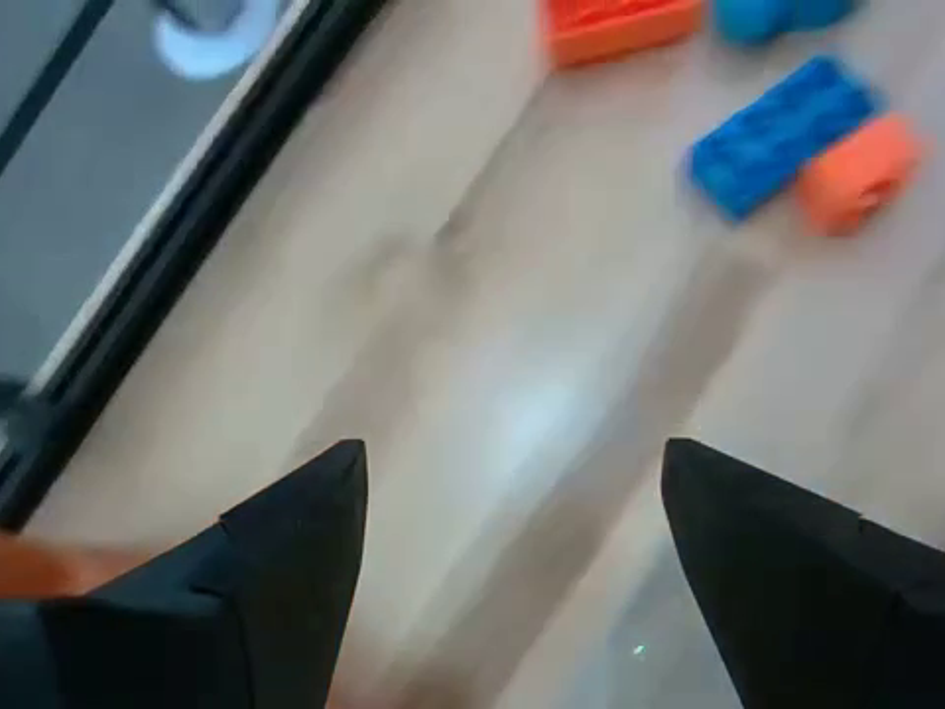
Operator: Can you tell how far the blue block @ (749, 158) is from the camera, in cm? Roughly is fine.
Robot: 24
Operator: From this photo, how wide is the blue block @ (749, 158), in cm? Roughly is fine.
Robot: 3
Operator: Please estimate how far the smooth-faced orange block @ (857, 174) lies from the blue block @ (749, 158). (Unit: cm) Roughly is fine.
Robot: 4
